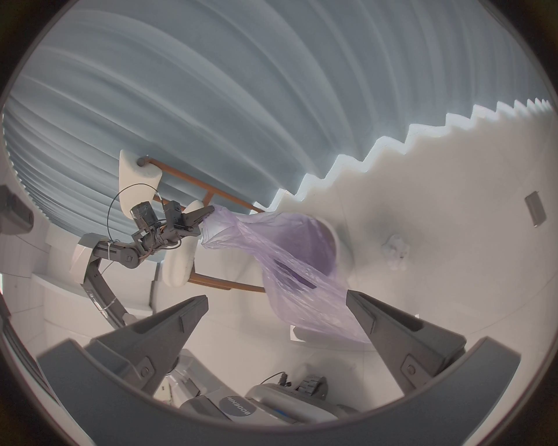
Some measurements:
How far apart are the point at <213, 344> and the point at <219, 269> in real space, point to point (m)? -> My estimate is 0.564 m.
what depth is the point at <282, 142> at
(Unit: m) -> The depth is 0.547 m.
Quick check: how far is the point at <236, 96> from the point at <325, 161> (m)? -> My estimate is 0.443 m.
